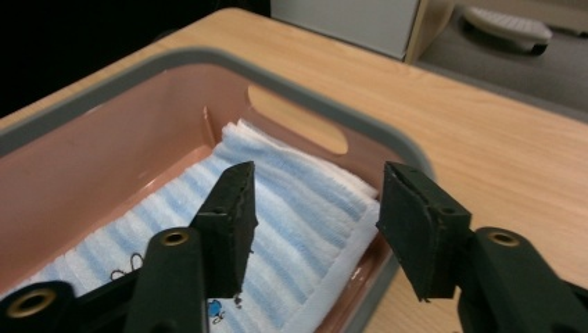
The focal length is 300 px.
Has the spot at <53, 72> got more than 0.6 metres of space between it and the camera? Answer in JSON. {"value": true}
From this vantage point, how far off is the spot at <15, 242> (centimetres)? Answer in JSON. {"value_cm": 18.0}
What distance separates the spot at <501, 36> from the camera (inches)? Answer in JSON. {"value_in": 58.8}
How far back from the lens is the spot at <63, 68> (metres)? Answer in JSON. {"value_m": 1.125}
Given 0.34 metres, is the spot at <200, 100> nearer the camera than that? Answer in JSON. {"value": true}
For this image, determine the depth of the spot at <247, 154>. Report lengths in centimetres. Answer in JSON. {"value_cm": 21.1}
